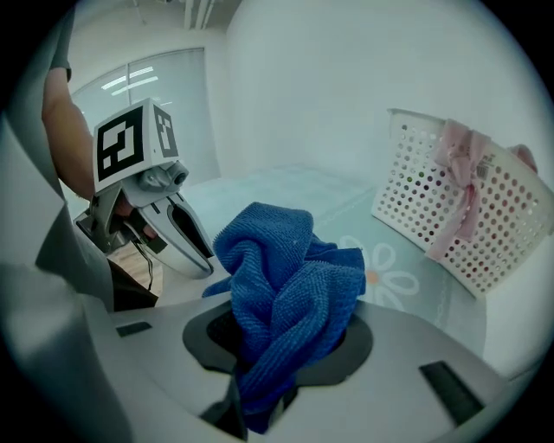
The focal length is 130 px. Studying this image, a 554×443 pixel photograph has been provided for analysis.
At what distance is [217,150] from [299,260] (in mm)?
2276

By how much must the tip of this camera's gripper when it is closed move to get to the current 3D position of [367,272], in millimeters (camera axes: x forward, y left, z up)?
(47, -129, -17)

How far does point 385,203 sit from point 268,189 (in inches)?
11.34

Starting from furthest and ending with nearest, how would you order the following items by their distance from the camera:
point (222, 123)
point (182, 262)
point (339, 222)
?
point (222, 123)
point (339, 222)
point (182, 262)

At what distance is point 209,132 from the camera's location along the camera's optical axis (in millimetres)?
1602

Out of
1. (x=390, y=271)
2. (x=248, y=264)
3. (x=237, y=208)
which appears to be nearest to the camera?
(x=248, y=264)

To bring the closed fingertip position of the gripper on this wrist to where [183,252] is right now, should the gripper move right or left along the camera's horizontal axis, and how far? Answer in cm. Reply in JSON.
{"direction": "left", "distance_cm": 8.7}

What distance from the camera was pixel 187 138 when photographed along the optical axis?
4.884ft

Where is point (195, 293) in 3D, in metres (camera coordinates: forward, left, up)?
(0.135, 0.104, -0.090)

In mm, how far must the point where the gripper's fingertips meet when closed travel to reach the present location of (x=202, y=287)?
100

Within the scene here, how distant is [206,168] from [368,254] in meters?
2.326

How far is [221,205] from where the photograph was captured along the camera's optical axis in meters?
0.302

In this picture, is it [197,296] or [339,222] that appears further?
[339,222]

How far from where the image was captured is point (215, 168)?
194.6 centimetres

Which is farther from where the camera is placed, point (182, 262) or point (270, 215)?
point (182, 262)

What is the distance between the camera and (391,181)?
19.0 cm

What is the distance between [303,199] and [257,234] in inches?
9.75

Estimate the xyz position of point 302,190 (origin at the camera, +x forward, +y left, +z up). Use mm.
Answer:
(353, -66, 84)

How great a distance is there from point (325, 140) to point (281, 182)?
0.319 meters

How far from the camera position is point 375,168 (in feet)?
1.230

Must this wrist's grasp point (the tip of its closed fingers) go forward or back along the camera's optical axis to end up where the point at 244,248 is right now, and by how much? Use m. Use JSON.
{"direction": "back", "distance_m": 0.025}

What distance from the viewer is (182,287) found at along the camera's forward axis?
139 mm

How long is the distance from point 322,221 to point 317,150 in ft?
1.547

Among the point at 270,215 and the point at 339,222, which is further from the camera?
the point at 339,222

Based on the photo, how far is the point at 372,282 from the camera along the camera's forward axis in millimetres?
142

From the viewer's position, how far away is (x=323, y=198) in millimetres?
314

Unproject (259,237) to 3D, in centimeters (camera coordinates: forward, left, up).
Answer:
(8.1, 1.2, -1.0)
